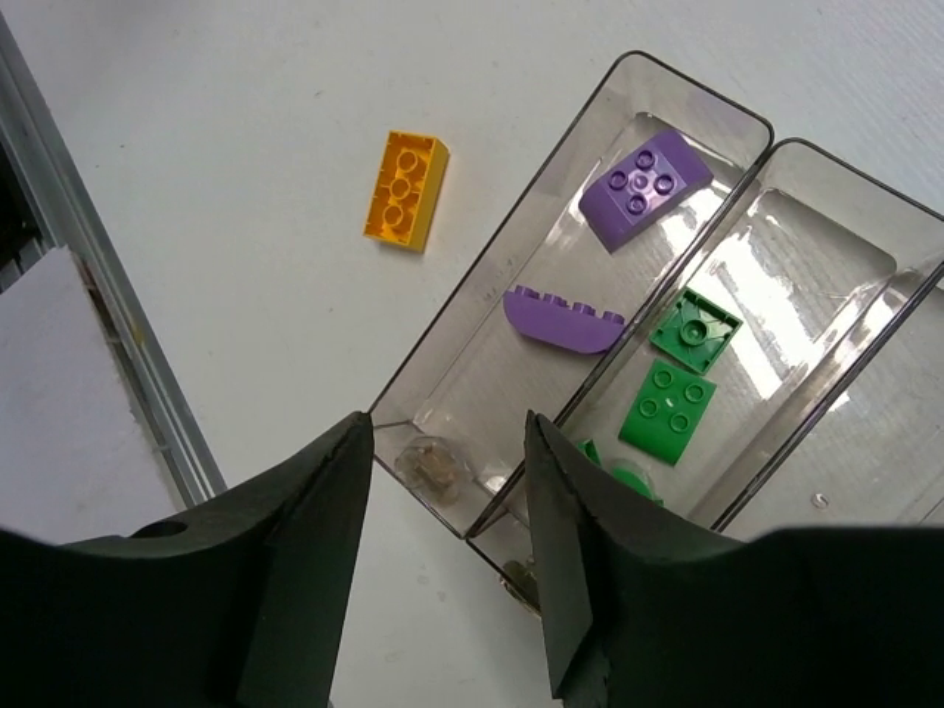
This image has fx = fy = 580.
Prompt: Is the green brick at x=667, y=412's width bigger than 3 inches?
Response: nope

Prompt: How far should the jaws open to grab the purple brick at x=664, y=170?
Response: about 1.4 inches

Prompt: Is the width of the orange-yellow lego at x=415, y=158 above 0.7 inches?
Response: yep

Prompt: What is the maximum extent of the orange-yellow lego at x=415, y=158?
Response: about 2.5 inches

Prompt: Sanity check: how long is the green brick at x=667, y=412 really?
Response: about 1.7 inches

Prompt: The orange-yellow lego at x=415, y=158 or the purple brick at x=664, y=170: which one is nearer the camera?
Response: the purple brick

